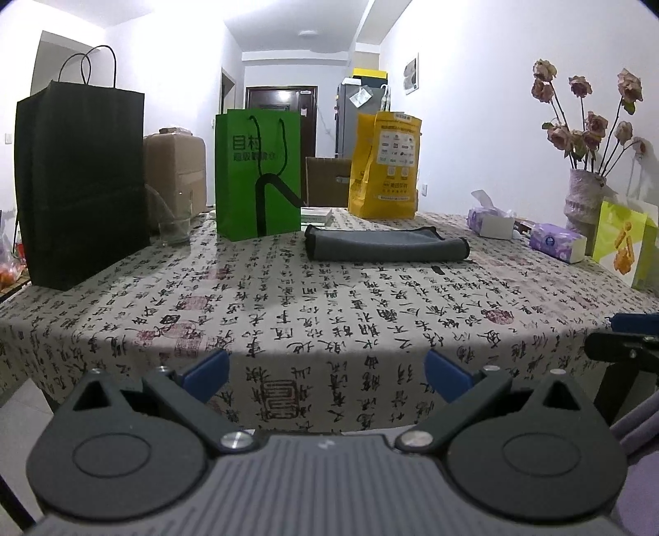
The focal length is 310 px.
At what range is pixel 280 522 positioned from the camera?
37mm

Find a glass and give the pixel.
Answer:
(176,224)

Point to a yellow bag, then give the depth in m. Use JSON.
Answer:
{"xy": [385, 165], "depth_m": 0.784}

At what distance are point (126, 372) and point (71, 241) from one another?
10.13 inches

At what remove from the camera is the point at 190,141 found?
65.6 cm

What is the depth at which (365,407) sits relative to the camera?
292 mm

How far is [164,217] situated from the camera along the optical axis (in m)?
0.558

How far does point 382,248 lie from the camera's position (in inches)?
19.82

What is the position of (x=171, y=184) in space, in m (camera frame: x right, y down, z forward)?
(-0.336, -0.194, 0.583)

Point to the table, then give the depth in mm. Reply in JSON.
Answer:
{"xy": [330, 313], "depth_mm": 339}

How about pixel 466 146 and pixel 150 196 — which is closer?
pixel 150 196

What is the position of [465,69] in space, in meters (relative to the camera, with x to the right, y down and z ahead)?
(0.803, -1.202, 1.371)

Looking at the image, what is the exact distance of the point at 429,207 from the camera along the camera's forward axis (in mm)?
2123

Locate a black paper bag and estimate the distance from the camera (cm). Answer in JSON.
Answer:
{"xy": [82, 185], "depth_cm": 35.5}

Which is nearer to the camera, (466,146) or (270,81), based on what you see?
(466,146)

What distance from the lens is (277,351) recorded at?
271mm

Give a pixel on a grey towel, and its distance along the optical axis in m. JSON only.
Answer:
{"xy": [385, 244], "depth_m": 0.508}

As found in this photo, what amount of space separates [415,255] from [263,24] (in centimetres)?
403.9

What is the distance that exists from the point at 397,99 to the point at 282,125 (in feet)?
8.913

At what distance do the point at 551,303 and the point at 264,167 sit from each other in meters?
0.576

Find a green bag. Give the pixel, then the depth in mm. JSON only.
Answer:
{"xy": [258, 173], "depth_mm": 589}

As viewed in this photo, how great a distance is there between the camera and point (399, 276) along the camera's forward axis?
1.473 ft
